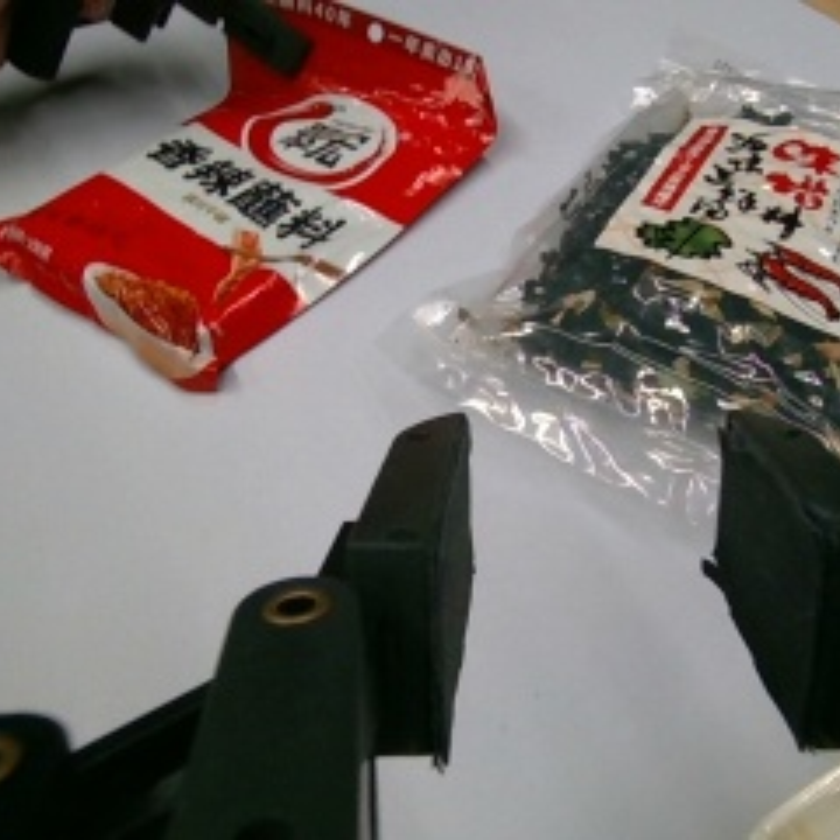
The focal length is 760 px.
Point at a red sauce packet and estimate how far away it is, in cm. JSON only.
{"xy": [194, 246], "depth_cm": 32.6}
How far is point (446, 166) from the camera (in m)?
0.36
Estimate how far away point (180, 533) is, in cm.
25.8
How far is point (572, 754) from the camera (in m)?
0.21
